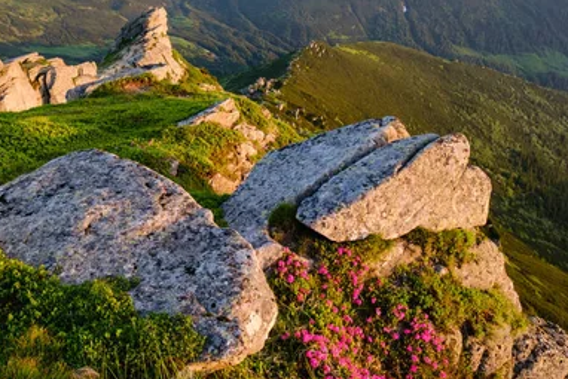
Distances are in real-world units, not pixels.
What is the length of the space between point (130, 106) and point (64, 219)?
91.9ft

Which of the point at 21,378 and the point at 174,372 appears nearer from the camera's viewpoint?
the point at 21,378

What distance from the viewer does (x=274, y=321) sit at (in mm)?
11386

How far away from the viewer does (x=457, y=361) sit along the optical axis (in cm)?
1606

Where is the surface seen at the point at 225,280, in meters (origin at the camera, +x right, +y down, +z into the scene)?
(-1.46, 2.21, 11.21)

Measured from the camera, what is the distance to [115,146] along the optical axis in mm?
24283

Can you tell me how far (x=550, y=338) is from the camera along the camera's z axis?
70.6 ft

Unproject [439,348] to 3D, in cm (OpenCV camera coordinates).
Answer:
(486, 504, 1547)

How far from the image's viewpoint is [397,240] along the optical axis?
1706cm

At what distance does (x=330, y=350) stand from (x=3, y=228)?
9630mm

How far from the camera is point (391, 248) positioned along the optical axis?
54.3 ft

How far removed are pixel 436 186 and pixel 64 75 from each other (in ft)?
200

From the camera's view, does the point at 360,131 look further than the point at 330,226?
Yes

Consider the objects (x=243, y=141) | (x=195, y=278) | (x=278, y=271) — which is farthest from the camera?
(x=243, y=141)

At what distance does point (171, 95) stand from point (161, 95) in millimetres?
2066

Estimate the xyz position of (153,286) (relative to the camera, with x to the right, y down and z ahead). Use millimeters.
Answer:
(-3168, 2339, 10921)

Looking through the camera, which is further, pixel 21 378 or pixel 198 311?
pixel 198 311

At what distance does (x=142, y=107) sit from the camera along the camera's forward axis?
36988 mm

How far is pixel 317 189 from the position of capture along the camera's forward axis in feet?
56.3

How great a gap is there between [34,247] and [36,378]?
5045 millimetres

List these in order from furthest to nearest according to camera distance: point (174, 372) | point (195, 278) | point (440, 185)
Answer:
point (440, 185) → point (195, 278) → point (174, 372)

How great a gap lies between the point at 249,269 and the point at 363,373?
448 cm

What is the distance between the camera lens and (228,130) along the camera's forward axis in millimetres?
31065
